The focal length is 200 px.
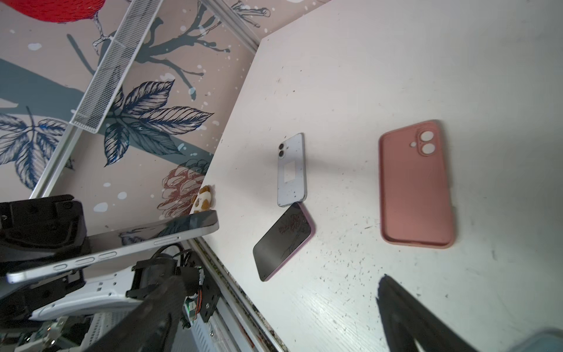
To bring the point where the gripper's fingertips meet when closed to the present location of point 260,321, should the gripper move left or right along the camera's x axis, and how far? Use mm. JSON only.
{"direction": "left", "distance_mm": 35}

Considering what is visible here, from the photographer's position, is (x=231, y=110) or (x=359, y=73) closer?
(x=359, y=73)

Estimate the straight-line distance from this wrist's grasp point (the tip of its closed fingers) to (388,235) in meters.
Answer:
0.22

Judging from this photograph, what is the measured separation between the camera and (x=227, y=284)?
1.498 feet

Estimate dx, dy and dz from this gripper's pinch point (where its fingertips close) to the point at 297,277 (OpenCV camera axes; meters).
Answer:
(0.029, 0.111, 0.233)

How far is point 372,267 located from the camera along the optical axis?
258mm

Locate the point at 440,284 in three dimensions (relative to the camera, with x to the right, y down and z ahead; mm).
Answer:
(169, 111, 209)

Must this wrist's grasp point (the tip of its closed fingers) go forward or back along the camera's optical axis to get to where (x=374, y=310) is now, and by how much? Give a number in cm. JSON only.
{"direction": "forward", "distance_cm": 14.7}

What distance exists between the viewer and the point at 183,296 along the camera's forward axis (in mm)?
98

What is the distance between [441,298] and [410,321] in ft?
0.63

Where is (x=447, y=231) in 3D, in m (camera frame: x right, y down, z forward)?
(0.184, 0.061, 0.218)

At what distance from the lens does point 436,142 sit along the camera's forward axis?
25.3 cm

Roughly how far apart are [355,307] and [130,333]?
0.878 feet

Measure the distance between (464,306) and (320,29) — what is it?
57.9cm

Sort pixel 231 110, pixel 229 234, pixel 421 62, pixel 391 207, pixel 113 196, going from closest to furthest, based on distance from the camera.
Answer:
pixel 391 207, pixel 421 62, pixel 229 234, pixel 113 196, pixel 231 110

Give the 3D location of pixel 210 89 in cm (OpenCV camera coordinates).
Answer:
(-26.8, -29.9, 75.4)

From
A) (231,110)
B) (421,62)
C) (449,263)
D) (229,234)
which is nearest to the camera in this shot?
(449,263)

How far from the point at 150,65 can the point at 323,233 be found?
27.86 inches

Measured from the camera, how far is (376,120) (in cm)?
32.2

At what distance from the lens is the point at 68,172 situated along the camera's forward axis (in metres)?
0.55

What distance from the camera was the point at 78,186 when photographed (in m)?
0.57

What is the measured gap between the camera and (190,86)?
2.329 feet

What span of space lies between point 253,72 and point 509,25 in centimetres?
64.3

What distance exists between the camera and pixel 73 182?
0.56 metres

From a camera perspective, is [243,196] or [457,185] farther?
[243,196]

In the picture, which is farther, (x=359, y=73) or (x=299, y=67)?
(x=299, y=67)
